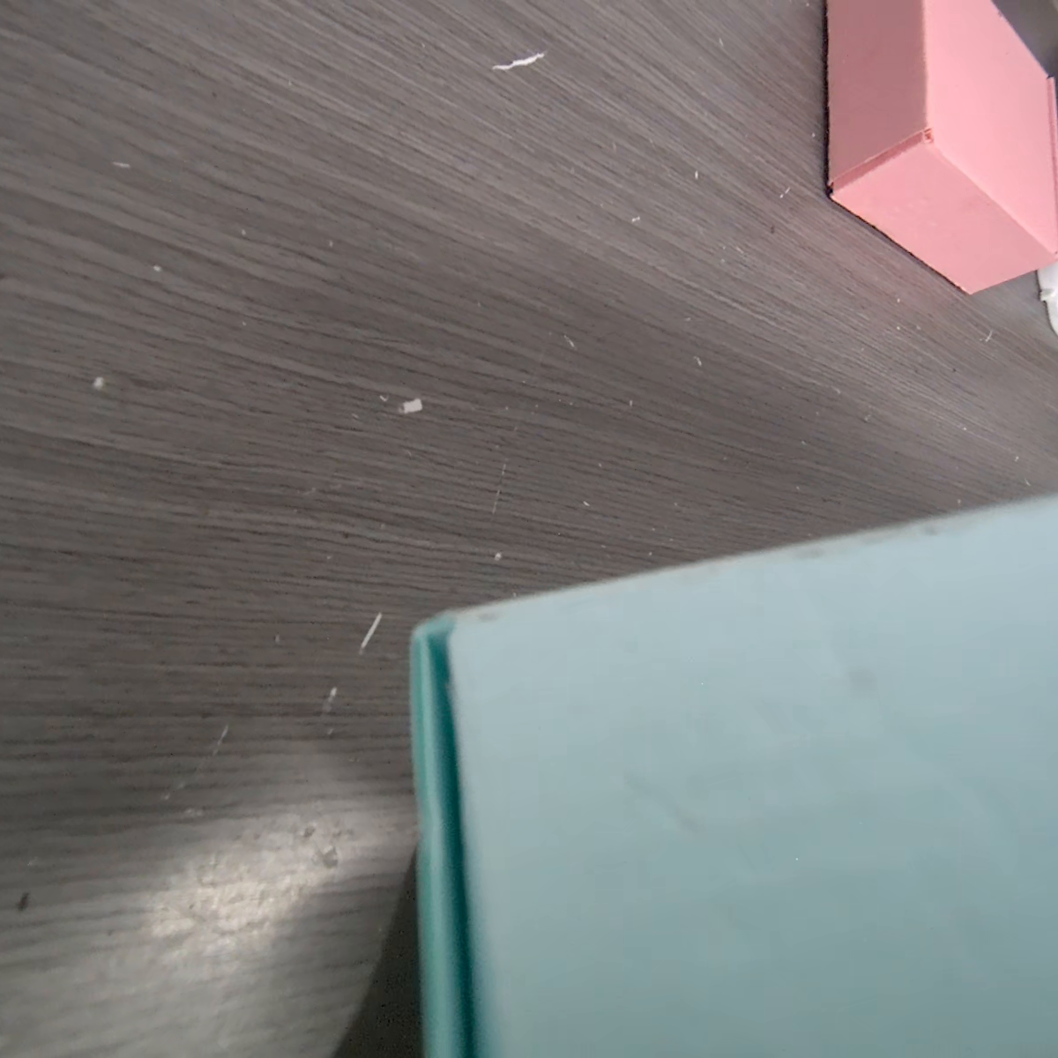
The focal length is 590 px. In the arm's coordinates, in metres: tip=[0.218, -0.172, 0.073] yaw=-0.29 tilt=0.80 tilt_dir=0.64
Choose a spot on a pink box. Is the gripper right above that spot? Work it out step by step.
Pink box: at (944, 122)
Going straight down, the gripper lands at: (346, 760)
Offset right in the picture ≈ 0.238 m
Offset up in the picture ≈ 0.224 m
Picture right, in the arm's axes = (cos(yaw), sin(yaw)) = (cos(-0.29), sin(-0.29)) = (0.958, -0.286)
Picture up, in the arm's axes = (-sin(yaw), cos(yaw)) = (0.286, 0.958)
Move = offset right × picture right + offset up × picture up = 0.238 × (0.958, -0.286) + 0.224 × (0.286, 0.958) = (0.292, 0.147) m
Target = tip + move = (0.218, -0.172) + (0.292, 0.147) = (0.510, -0.025) m
Distance to move = √(0.292² + 0.147²) = 0.327 m
Lined up (within 0.02 m)? 0.327 ≥ 0.02, so no
